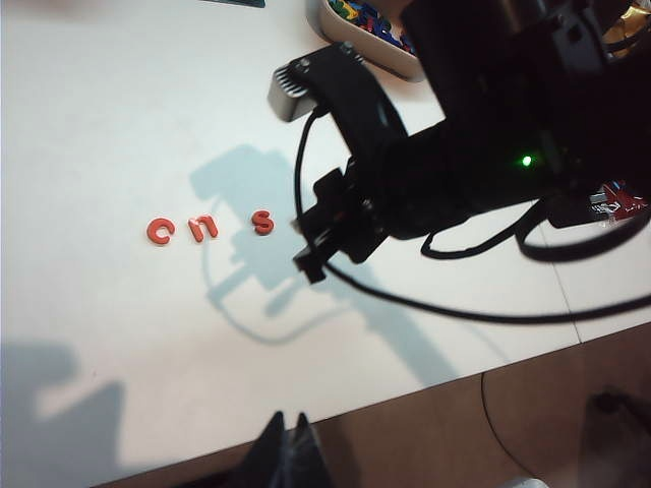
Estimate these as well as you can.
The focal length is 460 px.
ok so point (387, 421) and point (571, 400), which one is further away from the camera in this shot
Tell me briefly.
Comparing how far point (387, 421) and point (571, 400) are from the camera, the farther is point (571, 400).
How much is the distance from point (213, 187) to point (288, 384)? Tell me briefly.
The Euclidean distance from point (213, 187) to point (288, 384) measures 20.8 centimeters.
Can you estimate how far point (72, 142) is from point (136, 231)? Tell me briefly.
The direct distance between point (136, 231) and point (72, 142) works out to 9.9 centimeters.
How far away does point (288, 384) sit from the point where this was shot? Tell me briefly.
The estimated depth of point (288, 384) from the camera is 43.5 centimeters.
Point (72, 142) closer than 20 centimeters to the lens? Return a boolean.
false
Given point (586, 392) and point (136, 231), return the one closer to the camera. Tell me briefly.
Of point (586, 392) and point (136, 231), the lower depth value goes to point (136, 231).
